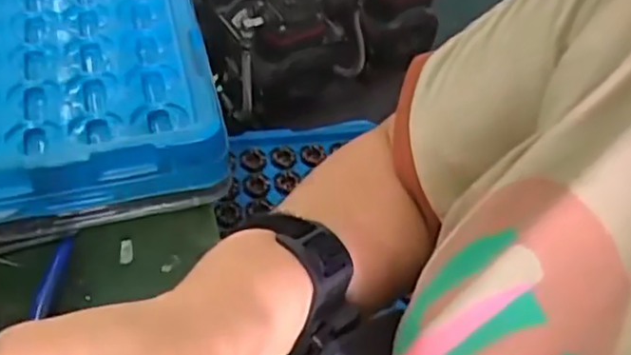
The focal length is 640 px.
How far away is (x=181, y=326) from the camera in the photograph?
219 mm

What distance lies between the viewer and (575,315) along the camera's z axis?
23.4cm

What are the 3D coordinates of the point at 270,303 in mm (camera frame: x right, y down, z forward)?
(-20, 51, 264)

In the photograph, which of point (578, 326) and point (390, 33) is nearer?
point (578, 326)

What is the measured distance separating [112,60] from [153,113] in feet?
0.18

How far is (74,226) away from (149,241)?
0.05 m

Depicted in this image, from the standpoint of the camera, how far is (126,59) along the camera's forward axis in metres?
0.42

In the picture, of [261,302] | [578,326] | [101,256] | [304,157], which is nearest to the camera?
[578,326]

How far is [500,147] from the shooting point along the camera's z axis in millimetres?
295

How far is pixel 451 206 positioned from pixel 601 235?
106 mm

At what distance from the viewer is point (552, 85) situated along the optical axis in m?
0.26

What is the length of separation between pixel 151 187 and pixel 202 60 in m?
0.09

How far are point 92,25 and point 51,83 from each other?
0.07 meters

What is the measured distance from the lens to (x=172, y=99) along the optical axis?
403 mm

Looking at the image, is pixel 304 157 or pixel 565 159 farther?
pixel 304 157

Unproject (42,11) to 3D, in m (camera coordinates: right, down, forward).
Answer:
(-0.208, -0.126, 0.456)

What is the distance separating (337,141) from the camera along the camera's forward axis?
82.9 centimetres

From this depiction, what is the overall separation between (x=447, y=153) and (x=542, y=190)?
0.07 meters

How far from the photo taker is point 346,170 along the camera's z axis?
14.81 inches

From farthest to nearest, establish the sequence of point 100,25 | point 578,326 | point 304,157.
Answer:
1. point 304,157
2. point 100,25
3. point 578,326

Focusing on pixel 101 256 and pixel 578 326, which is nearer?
pixel 578 326

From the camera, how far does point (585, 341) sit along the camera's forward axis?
230 mm

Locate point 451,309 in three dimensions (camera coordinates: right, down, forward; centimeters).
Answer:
(5.3, 5.2, 26.9)
